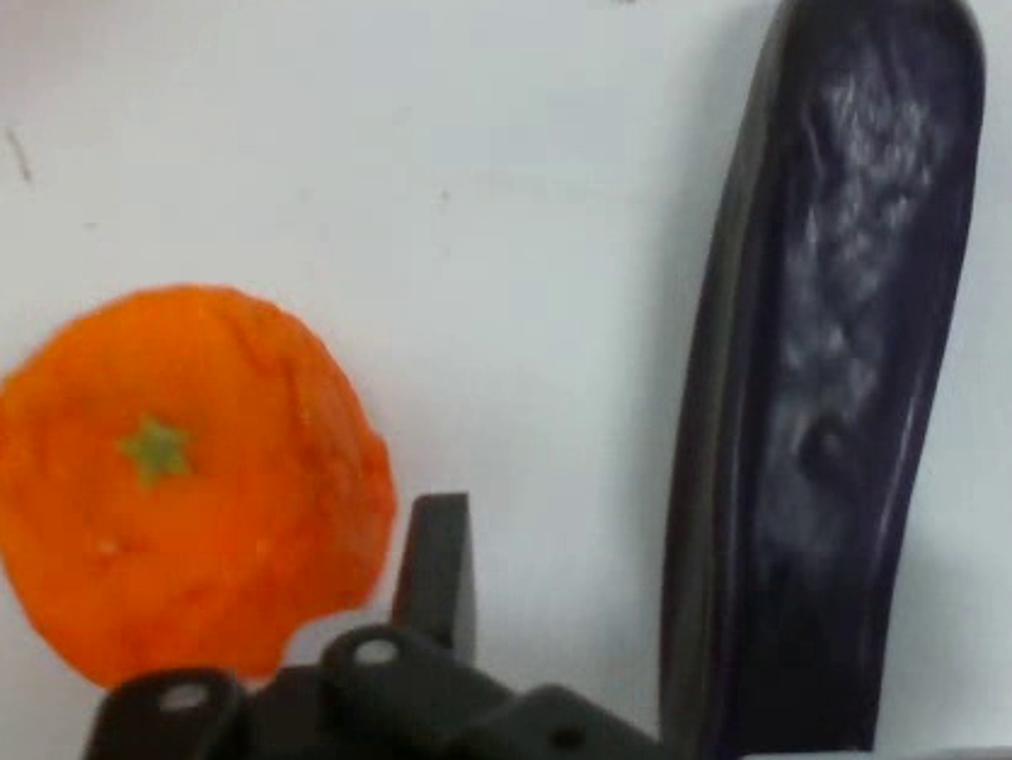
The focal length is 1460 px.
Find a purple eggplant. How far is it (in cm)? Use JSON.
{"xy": [821, 381], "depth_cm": 22.8}
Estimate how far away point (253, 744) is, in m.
0.133
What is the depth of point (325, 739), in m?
0.132
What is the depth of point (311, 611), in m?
0.216
